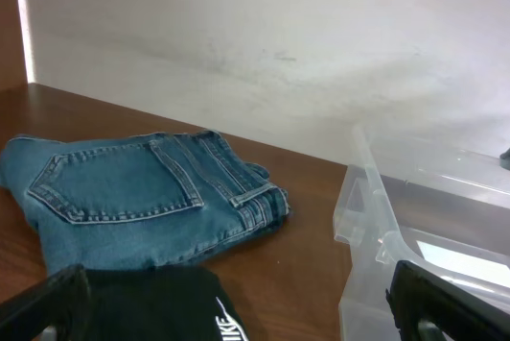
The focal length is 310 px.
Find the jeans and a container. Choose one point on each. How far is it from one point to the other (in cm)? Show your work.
Jeans: at (141, 202), depth: about 31.1 cm
Container: at (437, 209), depth: about 45.1 cm
Gap in the image plane: about 38.6 cm
Depth gap = 45.1 - 31.1 = 14.0 cm
Total distance = sqrt(gap in the image plane^2 + depth gap^2) = sqrt(38.6^2 + 14.0^2) = 41.1 cm
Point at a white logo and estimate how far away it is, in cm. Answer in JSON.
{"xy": [224, 323], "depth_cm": 23.9}
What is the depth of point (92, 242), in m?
0.262
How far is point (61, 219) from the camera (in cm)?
26.4
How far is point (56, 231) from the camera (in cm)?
26.0
